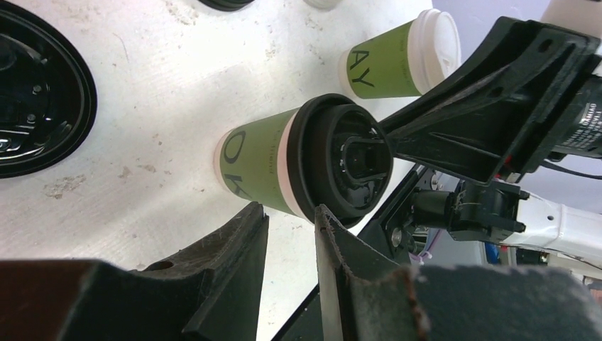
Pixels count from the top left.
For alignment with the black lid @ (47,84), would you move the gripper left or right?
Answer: My answer: left.
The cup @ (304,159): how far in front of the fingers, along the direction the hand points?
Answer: Looks like 3.8 centimetres.
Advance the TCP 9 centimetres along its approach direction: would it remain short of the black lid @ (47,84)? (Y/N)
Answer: N
